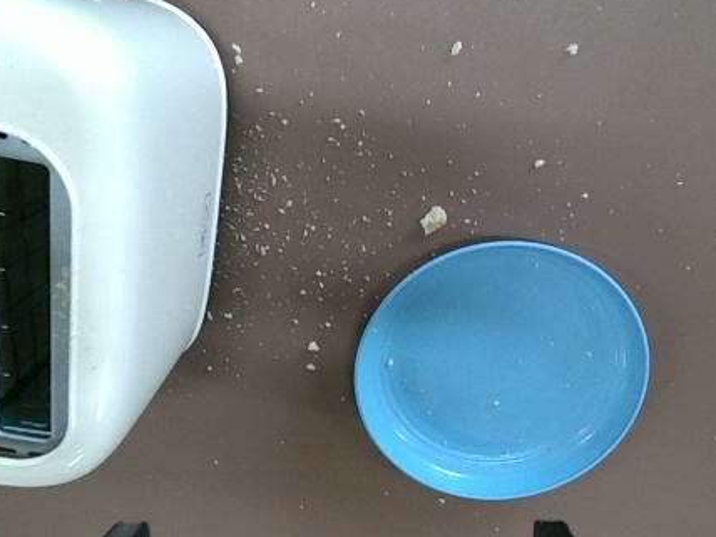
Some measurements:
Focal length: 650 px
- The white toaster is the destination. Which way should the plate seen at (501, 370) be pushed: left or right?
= left
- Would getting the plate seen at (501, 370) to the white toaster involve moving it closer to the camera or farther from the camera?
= closer
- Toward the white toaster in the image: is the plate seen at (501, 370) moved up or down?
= up
